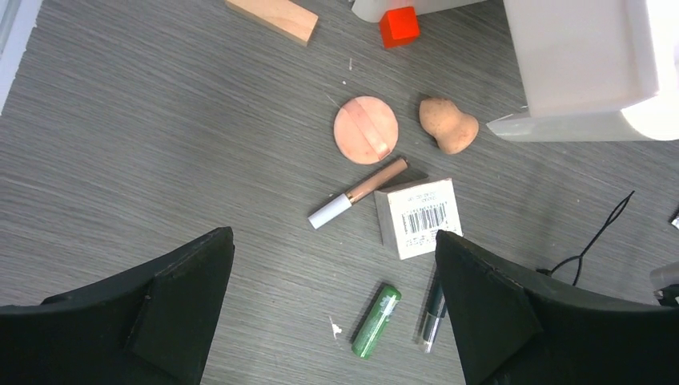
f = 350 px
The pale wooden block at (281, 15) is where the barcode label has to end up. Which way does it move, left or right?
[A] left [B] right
[A]
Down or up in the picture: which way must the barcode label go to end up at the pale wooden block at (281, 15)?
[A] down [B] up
[B]
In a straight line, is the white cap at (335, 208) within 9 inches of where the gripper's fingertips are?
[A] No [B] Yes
[B]
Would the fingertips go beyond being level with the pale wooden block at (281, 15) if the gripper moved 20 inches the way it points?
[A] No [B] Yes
[B]
